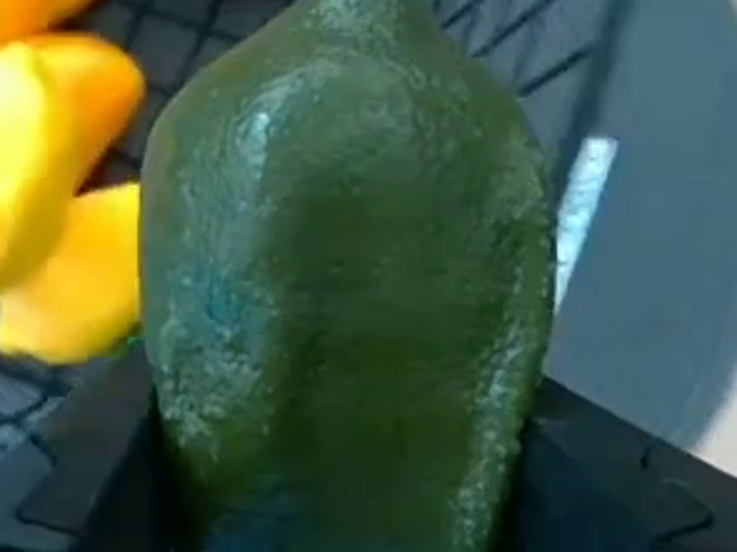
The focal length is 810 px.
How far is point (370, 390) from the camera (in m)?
0.076
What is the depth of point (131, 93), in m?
0.266
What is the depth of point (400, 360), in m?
0.076
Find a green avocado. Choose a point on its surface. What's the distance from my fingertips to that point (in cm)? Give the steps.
Where the fingertips would meet: pixel (328, 376), depth ~ 11.0 cm
Green avocado: pixel (346, 300), depth ~ 7.4 cm
Forward = object depth - fingertip depth = 7.4 - 11.0 = -3.6 cm
Right of the fingertips ~ -0.2 cm
Down from the fingertips ~ -1.3 cm
Straight-line distance = sqrt(forward**2 + right**2 + down**2) = sqrt((-3.6)**2 + (-0.2)**2 + (-1.3)**2) = 3.8 cm
